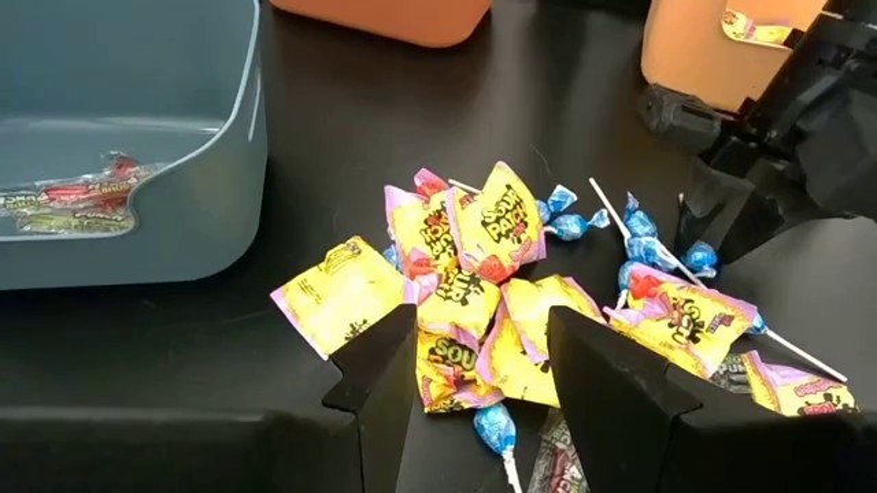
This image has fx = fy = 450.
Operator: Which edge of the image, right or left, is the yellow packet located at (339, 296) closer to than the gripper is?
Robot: Left.
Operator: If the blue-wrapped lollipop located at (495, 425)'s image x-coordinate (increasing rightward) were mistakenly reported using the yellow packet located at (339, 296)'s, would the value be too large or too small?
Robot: Too small.
